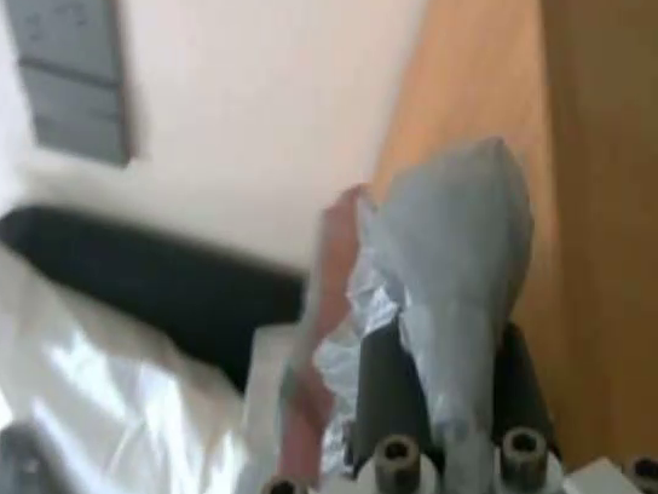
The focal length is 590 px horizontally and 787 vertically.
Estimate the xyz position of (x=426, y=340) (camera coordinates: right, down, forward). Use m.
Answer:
(0.019, 0.013, 0.110)

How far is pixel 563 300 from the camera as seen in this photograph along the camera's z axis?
158 millimetres

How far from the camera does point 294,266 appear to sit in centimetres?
70.2

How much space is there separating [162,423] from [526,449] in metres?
0.58

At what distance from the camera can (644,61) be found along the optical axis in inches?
8.28

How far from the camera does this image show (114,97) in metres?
0.55

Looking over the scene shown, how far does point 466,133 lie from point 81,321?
505 mm

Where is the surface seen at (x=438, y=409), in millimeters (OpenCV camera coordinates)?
(19, 21, 102)

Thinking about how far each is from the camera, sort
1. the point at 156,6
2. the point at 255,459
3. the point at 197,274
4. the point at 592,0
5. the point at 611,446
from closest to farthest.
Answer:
1. the point at 611,446
2. the point at 592,0
3. the point at 156,6
4. the point at 255,459
5. the point at 197,274

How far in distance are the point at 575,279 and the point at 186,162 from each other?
1.628 feet

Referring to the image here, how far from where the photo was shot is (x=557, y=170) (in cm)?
17.7

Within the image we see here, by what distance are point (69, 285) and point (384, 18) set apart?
0.43 metres

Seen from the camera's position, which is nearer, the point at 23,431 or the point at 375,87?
the point at 375,87

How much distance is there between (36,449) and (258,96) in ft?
1.21

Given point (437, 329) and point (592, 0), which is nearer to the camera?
point (437, 329)

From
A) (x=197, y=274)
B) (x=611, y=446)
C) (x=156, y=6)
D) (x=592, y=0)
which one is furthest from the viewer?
(x=197, y=274)

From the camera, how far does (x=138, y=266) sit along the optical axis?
2.223ft

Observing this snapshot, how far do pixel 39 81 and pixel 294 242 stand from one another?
271 mm

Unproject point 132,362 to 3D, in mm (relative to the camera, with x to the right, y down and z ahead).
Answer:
(-199, 88, 627)

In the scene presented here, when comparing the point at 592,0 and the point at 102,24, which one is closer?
the point at 592,0

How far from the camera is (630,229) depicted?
0.572ft

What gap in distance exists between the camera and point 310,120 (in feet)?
1.79

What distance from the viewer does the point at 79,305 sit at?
665mm
